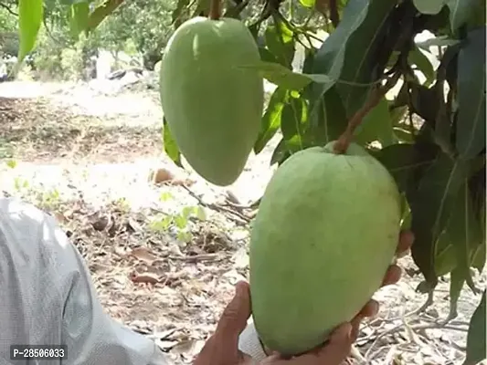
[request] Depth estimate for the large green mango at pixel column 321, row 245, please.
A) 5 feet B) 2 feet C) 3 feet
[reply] A) 5 feet
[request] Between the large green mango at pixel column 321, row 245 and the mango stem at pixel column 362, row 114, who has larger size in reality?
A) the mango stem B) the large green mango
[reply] B) the large green mango
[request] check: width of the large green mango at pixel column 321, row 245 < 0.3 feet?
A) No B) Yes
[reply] A) No
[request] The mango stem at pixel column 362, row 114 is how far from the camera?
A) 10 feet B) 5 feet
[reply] B) 5 feet
